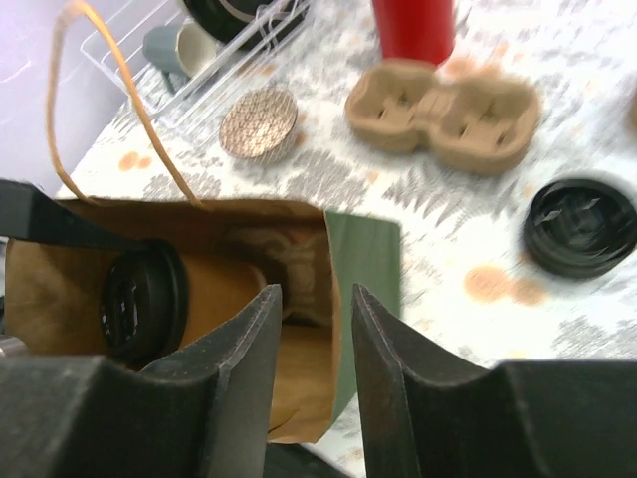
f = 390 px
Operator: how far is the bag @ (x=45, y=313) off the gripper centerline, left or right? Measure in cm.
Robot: left by 16
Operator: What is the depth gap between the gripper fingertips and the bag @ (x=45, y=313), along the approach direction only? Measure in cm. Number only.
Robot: 3
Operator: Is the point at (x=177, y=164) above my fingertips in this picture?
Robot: yes
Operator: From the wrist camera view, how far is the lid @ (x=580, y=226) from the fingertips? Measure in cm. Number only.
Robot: 32
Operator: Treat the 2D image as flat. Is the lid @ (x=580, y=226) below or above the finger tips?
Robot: above
